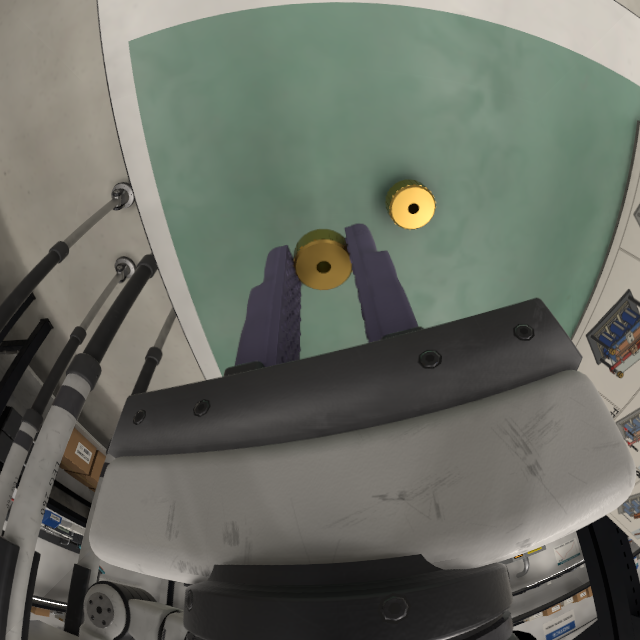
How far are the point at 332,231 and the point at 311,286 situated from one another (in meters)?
0.027

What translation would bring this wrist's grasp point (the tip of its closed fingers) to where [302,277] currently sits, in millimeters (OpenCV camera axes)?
(-9, 12, -4)

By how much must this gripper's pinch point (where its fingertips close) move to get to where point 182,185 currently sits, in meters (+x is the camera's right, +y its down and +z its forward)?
(-0.081, -0.047, 0.015)

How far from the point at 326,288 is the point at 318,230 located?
2.7 cm

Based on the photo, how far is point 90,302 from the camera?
1.226m

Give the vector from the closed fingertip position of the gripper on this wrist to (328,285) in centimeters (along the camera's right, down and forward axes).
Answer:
(0.3, 1.6, 0.0)

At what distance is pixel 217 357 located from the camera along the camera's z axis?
26.0 centimetres

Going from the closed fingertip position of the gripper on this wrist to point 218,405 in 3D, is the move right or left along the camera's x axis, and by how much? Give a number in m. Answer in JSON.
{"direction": "left", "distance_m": 0.023}

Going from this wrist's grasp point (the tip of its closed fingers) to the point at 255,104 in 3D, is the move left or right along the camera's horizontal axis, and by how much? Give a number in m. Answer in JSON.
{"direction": "left", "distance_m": 0.034}

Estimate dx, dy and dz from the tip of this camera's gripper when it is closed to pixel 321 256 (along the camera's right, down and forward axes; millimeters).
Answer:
(0, 4, -11)

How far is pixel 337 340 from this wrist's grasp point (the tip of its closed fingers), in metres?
0.113

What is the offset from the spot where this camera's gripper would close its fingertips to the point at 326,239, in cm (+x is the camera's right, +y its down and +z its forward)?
(0.2, -0.3, -1.5)

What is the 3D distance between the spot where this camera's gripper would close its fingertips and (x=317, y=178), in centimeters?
5.1

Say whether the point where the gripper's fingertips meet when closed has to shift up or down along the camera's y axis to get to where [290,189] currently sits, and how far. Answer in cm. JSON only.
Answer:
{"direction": "up", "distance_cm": 4.2}

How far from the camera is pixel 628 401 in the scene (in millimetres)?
212

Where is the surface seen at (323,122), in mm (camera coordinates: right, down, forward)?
(2, -103, 146)

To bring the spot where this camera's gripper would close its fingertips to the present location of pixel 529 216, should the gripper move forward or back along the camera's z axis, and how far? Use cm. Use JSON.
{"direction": "forward", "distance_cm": 3.2}

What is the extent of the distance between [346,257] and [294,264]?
0.92 inches

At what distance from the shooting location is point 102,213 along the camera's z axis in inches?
31.13

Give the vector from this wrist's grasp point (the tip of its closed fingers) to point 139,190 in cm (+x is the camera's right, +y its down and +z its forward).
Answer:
(-11.0, -4.7, 1.3)
